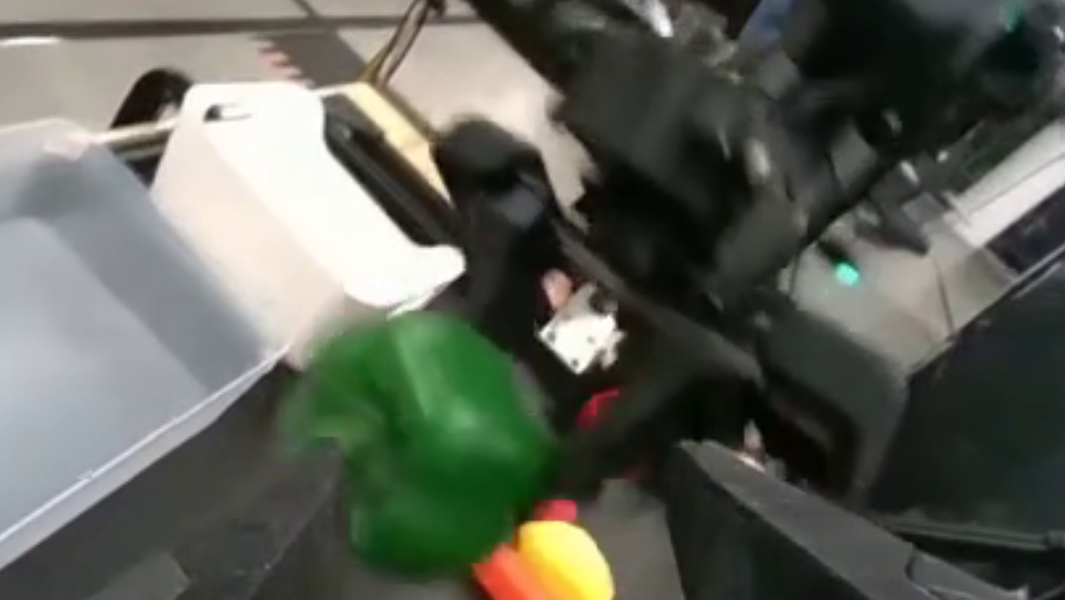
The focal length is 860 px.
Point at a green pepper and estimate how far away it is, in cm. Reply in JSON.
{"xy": [408, 390], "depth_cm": 24.4}
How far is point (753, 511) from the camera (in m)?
0.085
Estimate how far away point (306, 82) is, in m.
2.843
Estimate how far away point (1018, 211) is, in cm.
489.4
